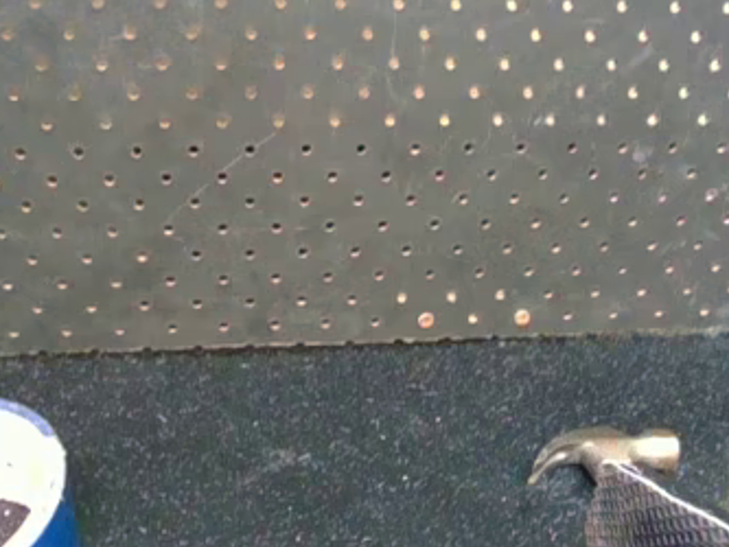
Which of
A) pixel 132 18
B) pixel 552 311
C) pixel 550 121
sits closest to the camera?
pixel 132 18

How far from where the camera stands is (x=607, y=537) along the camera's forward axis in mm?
100

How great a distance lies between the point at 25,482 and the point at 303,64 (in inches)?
8.36

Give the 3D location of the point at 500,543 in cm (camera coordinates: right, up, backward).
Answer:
(5.2, -10.6, -29.2)

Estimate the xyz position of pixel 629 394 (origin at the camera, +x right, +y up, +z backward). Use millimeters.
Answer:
(131, -61, -382)

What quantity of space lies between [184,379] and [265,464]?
72 millimetres

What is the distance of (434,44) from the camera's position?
13.17 inches

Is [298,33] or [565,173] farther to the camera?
[565,173]

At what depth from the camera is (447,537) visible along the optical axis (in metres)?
0.292

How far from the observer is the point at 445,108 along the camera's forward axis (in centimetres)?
34.9

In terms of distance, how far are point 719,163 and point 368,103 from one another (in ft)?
0.613

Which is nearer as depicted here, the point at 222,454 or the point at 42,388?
the point at 222,454

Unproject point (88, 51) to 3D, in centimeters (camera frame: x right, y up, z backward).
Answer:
(-12.3, 9.9, -30.3)

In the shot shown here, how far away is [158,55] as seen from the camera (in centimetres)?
31.0

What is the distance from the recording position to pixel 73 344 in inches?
14.25

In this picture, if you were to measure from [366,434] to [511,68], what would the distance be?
184 mm

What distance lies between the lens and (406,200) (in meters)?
0.365

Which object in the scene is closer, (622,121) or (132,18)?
(132,18)

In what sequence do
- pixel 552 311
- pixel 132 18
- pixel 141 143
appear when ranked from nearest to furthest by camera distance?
pixel 132 18
pixel 141 143
pixel 552 311

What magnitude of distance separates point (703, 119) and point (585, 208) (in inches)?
2.76

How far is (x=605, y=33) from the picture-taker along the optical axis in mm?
350

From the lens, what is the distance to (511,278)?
1.302 feet

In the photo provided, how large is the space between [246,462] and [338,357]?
0.089 m
